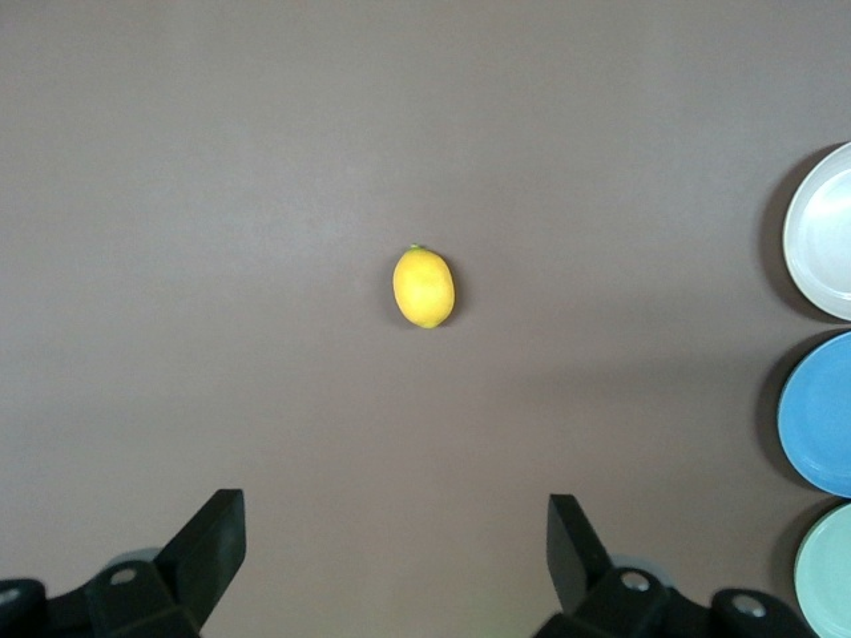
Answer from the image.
The three-part move needed to put the fingertips on the lemon is 0.003 meters right, 0.066 meters up and 0.389 meters forward.
